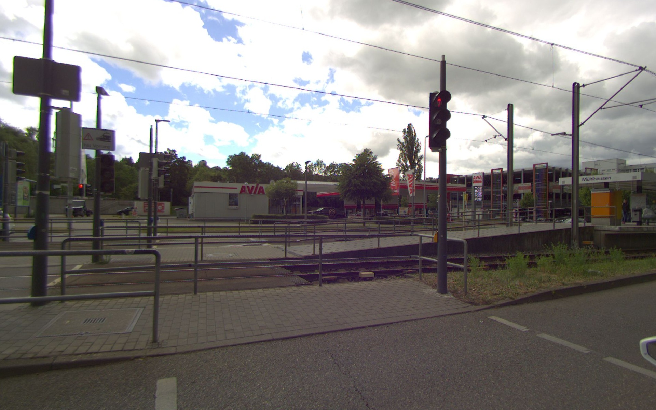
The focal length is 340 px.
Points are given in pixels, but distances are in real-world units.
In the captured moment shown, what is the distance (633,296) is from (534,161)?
74554mm

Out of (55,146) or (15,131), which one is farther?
(15,131)

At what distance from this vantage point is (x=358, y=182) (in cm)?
3301

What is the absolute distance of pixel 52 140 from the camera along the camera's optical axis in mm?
4513

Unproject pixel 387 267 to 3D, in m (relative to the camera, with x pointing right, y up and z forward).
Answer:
(1.59, -1.59, 9.33)

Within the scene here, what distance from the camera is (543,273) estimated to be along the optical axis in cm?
707

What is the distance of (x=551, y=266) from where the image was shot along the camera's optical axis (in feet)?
26.7

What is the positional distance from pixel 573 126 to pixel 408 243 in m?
10.3

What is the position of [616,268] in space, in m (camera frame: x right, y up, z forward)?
(6.55, -1.35, 7.72)

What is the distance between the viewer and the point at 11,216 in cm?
1335

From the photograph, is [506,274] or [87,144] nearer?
[506,274]

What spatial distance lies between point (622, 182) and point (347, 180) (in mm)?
20841

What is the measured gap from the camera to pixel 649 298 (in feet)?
19.4

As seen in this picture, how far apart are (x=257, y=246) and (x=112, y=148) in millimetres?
5331

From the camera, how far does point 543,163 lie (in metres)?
68.5

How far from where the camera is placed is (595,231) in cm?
1664

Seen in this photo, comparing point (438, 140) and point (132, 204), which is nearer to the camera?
point (438, 140)

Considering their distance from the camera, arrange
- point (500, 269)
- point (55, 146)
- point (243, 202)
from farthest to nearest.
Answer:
1. point (243, 202)
2. point (500, 269)
3. point (55, 146)

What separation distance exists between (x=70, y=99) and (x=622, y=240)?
22676 mm

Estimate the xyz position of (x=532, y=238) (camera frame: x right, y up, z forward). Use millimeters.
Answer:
(8954, -1321, 14942)

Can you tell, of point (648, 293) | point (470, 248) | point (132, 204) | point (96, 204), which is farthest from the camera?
point (96, 204)

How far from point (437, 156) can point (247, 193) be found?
1482 inches

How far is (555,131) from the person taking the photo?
636 inches
